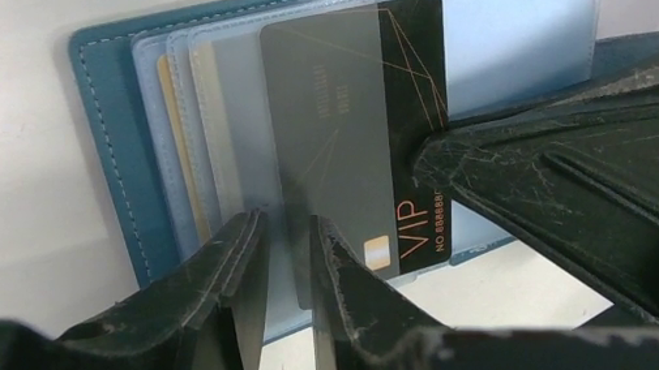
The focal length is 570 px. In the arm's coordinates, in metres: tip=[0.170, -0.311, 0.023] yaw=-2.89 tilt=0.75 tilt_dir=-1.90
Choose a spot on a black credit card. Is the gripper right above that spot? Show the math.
Black credit card: at (354, 60)
Spot straight below the gripper: (274, 215)
Error right in the picture: about 0.022 m
Error up in the picture: about 0.041 m
Picture right, in the arm's axes = (cos(yaw), sin(yaw)) = (cos(-2.89), sin(-2.89)) = (-0.969, -0.249)
Picture up, in the arm's axes = (-sin(yaw), cos(yaw)) = (0.249, -0.969)
Move = error right * picture right + error up * picture up = 0.022 * (-0.969, -0.249) + 0.041 * (0.249, -0.969) = (-0.011, -0.045) m
Target = tip + move = (0.170, -0.311) + (-0.011, -0.045) = (0.159, -0.356) m
Length of the move = sqrt((-0.011)^2 + (-0.045)^2) = 0.046 m
Lined up (within 0.02 m)? 0.046 >= 0.02, so no
